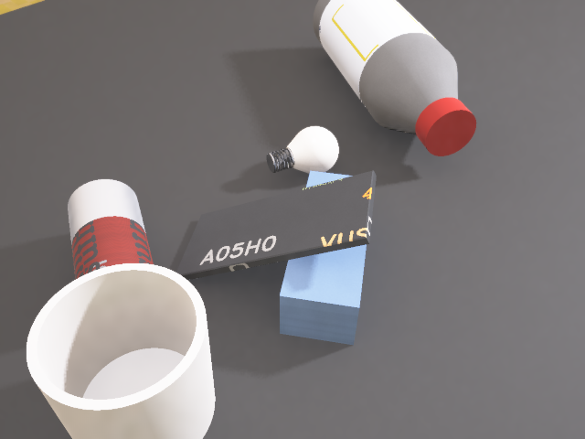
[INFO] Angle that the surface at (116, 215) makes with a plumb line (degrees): 68
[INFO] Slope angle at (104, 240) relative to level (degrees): 2
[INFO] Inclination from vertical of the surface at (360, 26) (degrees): 49
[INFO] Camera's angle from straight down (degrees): 46
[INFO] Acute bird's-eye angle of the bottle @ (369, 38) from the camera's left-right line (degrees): 74
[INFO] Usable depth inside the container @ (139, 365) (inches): 1.9
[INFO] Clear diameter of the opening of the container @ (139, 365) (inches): 2.0
